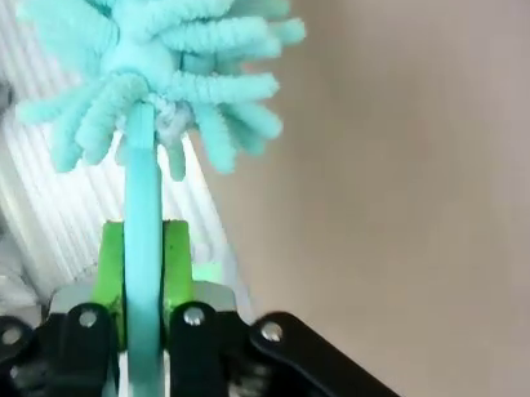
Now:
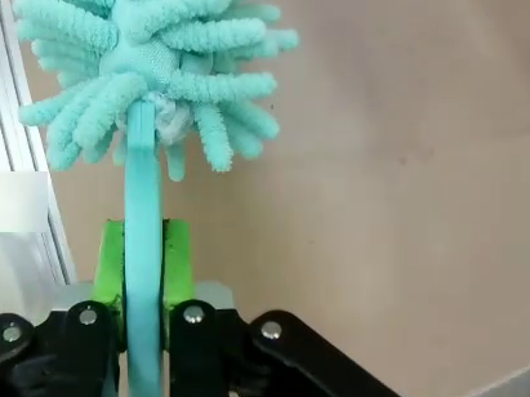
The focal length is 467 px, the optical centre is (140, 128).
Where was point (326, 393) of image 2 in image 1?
on the gripper
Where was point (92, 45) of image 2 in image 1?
moved
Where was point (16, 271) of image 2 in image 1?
hidden
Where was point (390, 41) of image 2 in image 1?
[525, 217]
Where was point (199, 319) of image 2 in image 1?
on the gripper
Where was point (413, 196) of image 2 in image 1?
[518, 326]
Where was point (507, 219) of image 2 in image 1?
out of view
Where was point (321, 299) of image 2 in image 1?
[443, 385]
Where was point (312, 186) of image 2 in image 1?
[447, 320]
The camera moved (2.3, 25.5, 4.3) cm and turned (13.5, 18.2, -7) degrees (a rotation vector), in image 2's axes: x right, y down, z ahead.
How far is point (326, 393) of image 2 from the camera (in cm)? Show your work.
In image 1: it moves with the camera, so can't triangulate
Estimated depth ≈ 7.7 cm
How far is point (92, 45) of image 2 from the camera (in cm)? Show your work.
In image 1: it moved, so can't triangulate
Estimated depth ≈ 12.7 cm
